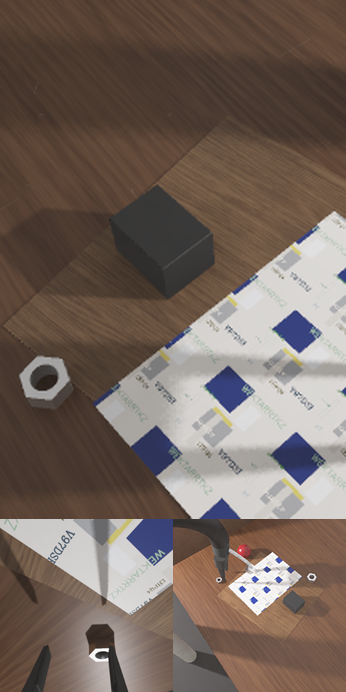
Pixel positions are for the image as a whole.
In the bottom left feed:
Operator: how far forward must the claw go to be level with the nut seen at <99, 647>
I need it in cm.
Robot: 1.5 cm.
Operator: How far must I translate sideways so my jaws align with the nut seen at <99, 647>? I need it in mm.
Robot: Right by 19 mm.
